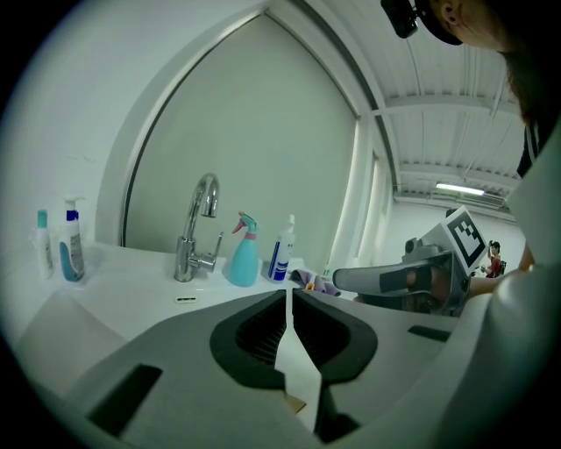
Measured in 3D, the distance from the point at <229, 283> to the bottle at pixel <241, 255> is 3.5 in.
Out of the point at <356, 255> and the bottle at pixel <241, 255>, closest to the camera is the bottle at pixel <241, 255>.
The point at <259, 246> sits 28.6 in from the camera.
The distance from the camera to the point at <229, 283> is 13.3 in.
